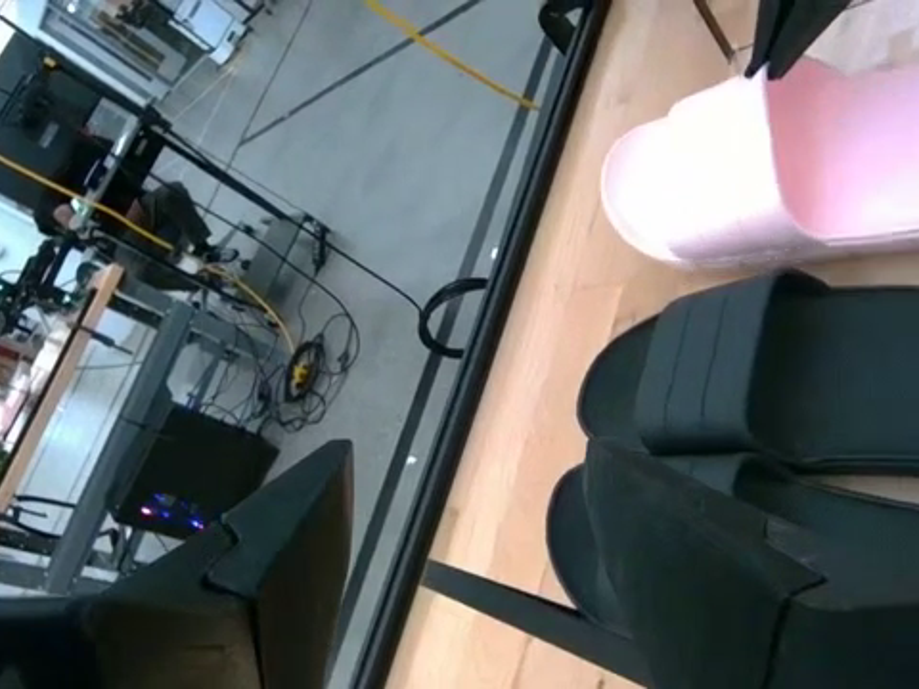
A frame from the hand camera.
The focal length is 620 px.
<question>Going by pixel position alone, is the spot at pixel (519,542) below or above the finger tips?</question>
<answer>below</answer>
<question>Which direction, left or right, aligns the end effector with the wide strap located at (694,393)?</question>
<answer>right</answer>
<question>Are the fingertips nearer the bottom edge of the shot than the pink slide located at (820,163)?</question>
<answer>yes</answer>
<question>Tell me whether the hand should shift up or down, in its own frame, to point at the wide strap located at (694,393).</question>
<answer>down</answer>
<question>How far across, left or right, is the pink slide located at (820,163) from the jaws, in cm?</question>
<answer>right 20.2</answer>
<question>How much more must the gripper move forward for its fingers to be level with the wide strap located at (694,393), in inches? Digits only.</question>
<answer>6.8</answer>
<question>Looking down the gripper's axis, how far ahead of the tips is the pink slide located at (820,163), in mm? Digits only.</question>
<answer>235</answer>
